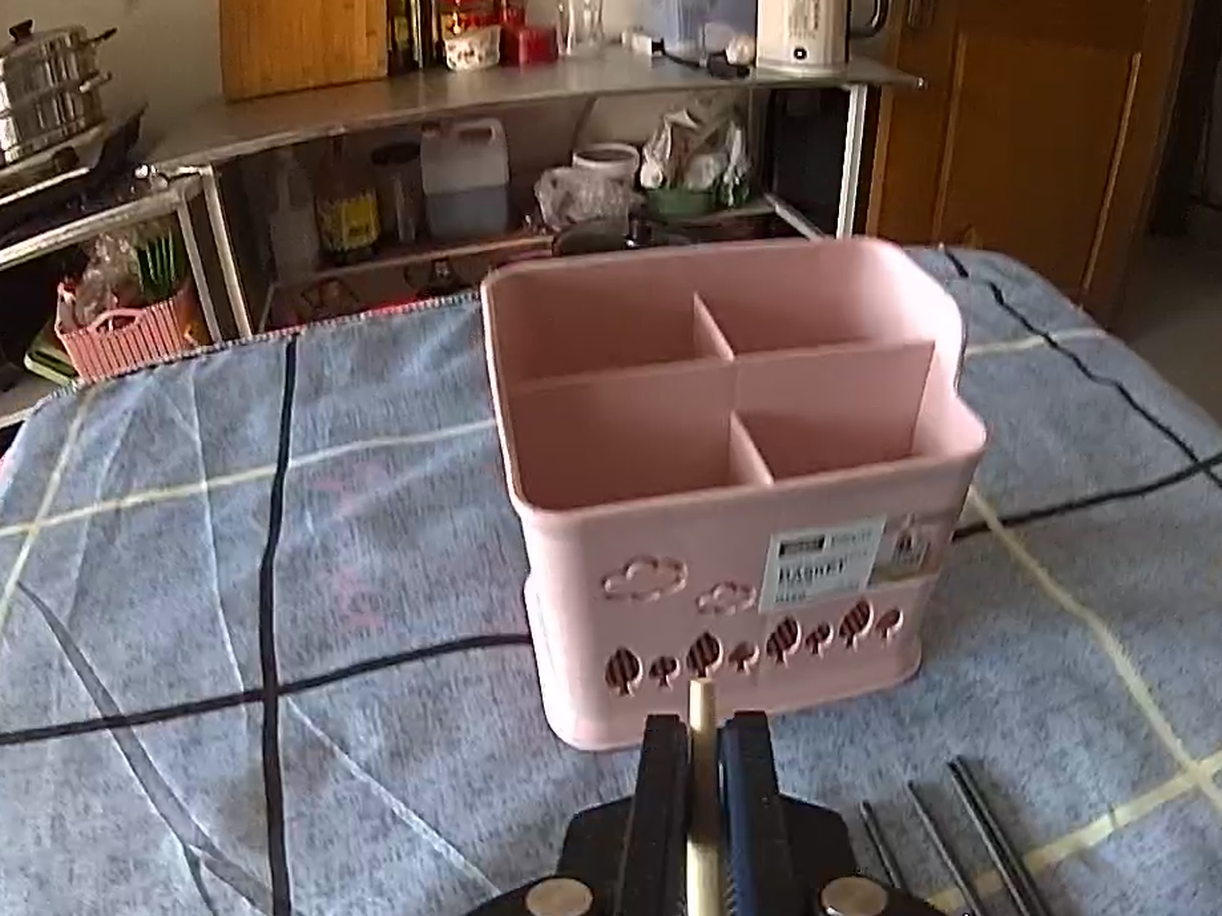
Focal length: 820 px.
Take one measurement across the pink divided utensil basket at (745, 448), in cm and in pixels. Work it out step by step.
Real size: about 16.9 cm
Edges: (711, 245), (787, 709)
Apparent size = sqrt((787 - 711)^2 + (709 - 245)^2) = 470 px
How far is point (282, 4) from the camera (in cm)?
106.6
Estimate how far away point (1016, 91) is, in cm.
135.2
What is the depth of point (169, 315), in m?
0.97
